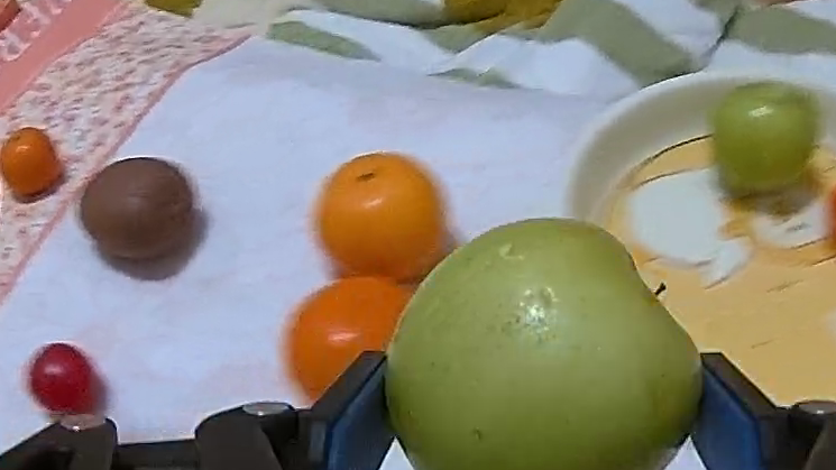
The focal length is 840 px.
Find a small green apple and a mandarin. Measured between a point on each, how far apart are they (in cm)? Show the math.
Small green apple: at (762, 135), depth ≈ 36.6 cm
Mandarin: at (29, 159), depth ≈ 39.2 cm
Difference in the image plane ≈ 37.4 cm
Depth difference = 39.2 - 36.6 = 2.6 cm
Total distance = √(difference in the image plane² + depth difference²) = √(37.4² + 2.6²) = 37.5 cm
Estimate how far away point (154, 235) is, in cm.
35.5
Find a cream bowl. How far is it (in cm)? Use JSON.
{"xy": [616, 153], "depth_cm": 39.2}
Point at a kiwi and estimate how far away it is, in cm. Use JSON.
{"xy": [139, 211], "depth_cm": 35.3}
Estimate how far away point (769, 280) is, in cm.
35.5
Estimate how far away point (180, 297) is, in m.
0.36
